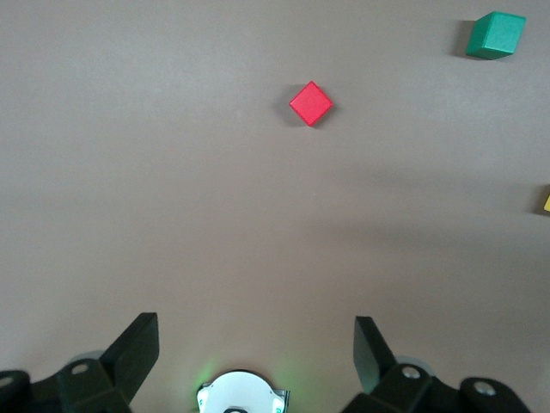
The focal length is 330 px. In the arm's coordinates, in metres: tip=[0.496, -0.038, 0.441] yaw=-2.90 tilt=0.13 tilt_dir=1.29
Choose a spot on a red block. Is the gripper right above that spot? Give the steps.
Red block: at (310, 103)
Spot straight below the gripper: (287, 195)
Error right in the image ~ 0.040 m
Error up in the image ~ 0.152 m
Image right, in the arm's axes = (cos(yaw), sin(yaw)) = (cos(-2.90), sin(-2.90)) = (-0.971, -0.239)
Image up, in the arm's axes = (-sin(yaw), cos(yaw)) = (0.239, -0.971)
Move = error right * image right + error up * image up = 0.040 * (-0.971, -0.239) + 0.152 * (0.239, -0.971) = (-0.003, -0.157) m
New position = tip + move = (0.496, -0.038) + (-0.003, -0.157) = (0.493, -0.195) m
Length of the move = sqrt((-0.003)**2 + (-0.157)**2) = 0.157 m
Lined up (within 0.02 m)? 0.157 >= 0.02, so no
